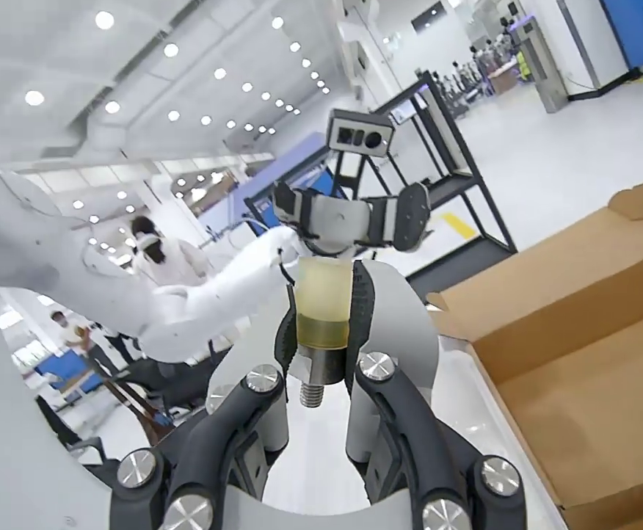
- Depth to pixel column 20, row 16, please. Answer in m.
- That's 3.049 m.
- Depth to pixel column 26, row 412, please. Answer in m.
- That's 0.312 m.
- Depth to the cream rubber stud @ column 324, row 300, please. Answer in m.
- That's 0.118 m.
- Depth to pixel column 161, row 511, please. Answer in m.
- That's 0.066 m.
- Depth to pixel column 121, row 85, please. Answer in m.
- That's 4.553 m.
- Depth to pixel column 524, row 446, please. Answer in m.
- That's 0.235 m.
